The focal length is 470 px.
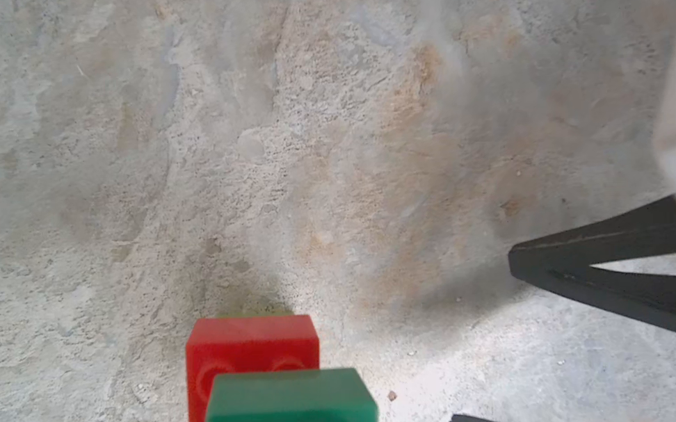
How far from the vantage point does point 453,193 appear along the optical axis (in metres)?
0.18

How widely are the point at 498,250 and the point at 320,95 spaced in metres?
0.09

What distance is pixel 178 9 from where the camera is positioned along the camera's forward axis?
0.522 feet

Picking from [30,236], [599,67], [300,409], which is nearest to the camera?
[300,409]

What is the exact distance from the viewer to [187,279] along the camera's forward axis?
171 mm

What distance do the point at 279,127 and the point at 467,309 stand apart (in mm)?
100

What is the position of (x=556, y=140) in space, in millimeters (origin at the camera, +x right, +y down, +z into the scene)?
(83, -25, 189)

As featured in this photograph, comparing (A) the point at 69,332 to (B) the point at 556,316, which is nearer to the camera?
(A) the point at 69,332

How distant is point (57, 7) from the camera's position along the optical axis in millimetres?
152

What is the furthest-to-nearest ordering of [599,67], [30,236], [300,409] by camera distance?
1. [599,67]
2. [30,236]
3. [300,409]

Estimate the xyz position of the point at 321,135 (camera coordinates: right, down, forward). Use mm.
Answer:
(-7, -25, 173)

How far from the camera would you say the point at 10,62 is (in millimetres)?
152

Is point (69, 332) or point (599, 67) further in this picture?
point (599, 67)

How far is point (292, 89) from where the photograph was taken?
17.0 centimetres

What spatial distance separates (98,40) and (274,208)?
0.08m

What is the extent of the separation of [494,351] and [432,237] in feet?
0.17

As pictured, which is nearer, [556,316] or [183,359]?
[183,359]

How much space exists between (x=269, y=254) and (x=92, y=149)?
72 mm

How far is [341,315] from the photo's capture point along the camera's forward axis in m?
0.18

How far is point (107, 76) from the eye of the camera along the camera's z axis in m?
0.16

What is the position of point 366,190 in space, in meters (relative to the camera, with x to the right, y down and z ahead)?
(0.010, -0.006, 0.178)

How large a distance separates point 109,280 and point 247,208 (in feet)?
0.19

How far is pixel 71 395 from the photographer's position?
168 millimetres
